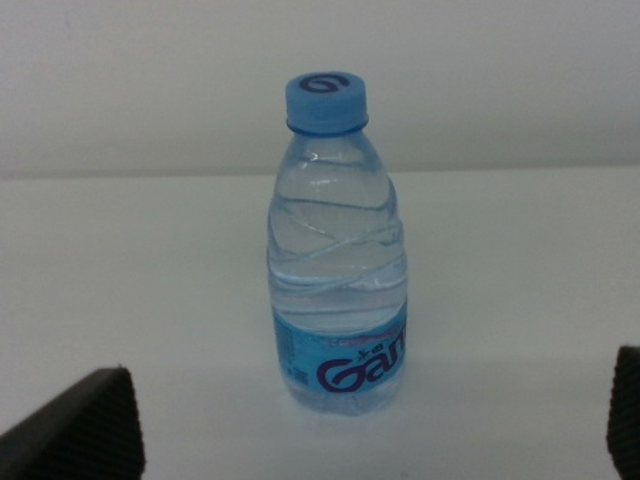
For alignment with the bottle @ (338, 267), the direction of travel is left.
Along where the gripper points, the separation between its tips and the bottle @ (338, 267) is 14.3cm.
